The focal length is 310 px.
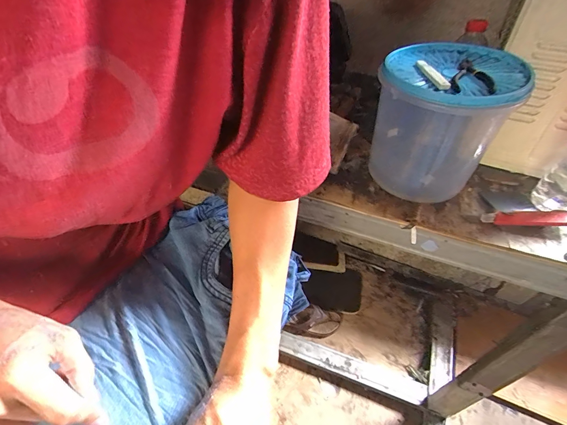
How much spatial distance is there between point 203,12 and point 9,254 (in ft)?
0.93

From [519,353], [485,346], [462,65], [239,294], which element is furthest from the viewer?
[485,346]

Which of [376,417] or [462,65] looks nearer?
[462,65]

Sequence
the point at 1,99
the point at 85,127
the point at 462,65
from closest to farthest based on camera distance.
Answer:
the point at 1,99
the point at 85,127
the point at 462,65

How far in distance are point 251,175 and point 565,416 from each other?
1390mm

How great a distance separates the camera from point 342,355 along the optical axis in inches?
44.13

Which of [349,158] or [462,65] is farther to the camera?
[349,158]

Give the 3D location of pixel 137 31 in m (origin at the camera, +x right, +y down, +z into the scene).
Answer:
(-0.084, -0.104, 0.181)

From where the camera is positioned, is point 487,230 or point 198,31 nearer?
point 198,31

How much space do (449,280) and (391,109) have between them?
3.427 ft

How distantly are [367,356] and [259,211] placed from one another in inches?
40.14

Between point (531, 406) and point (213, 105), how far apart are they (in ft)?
4.59

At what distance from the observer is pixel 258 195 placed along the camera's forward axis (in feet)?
1.06

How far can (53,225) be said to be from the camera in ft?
0.78

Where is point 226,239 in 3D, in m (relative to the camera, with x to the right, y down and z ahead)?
(-0.073, 0.035, 0.402)

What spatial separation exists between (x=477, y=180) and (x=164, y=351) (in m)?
0.57

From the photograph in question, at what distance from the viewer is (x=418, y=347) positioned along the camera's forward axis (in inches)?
46.08

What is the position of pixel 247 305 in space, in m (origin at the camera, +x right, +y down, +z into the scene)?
(-0.037, 0.095, 0.322)

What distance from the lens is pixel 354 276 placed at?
1343 mm

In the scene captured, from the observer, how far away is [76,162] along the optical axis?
21.2 cm

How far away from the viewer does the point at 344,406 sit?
41.38 inches

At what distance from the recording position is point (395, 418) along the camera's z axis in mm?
1028

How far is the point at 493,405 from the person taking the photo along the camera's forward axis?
1.05 metres
